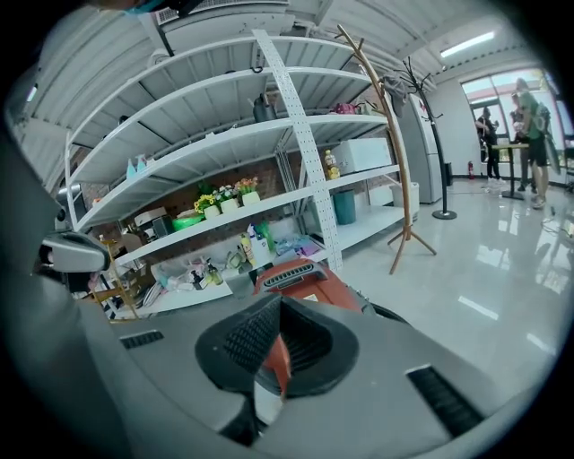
**please estimate depth for the point at [330, 157]
Round it. Spell it out.**
Eighty-four centimetres.

**Judging by depth only, is the spot at [306, 279] nearer to the viewer than the point at [230, 260]? Answer yes or no.**
Yes.

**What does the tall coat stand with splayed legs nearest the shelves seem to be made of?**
It seems to be made of wood.

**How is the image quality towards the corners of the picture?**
The corners are blacked out by the round edge of a wide, fisheye-like view.

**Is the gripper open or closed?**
It looks partly open.

**the depth at the point at [323, 203]? Round it. Spell it out.**
Seventy-nine centimetres.

